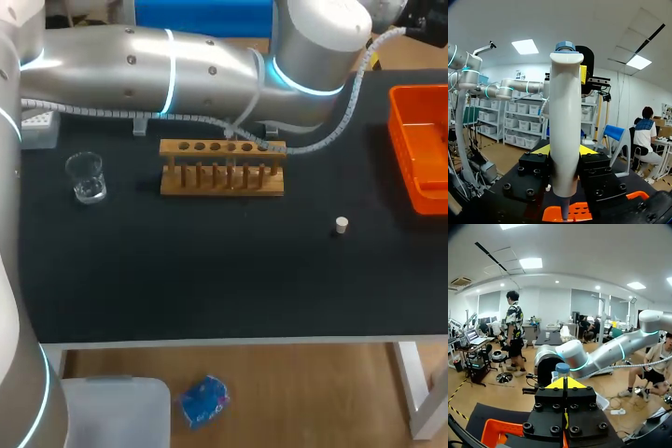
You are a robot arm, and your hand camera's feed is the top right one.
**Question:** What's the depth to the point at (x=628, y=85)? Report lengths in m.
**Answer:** 2.615 m

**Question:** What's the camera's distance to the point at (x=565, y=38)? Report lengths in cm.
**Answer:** 167.2 cm

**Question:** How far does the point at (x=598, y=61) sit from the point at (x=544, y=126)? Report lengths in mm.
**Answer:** 2277 mm

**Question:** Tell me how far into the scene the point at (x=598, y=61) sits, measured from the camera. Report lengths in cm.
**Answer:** 239.4 cm

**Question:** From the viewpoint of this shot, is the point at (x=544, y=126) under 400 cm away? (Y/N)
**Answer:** Y

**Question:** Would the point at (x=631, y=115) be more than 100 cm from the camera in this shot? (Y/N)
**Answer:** Y

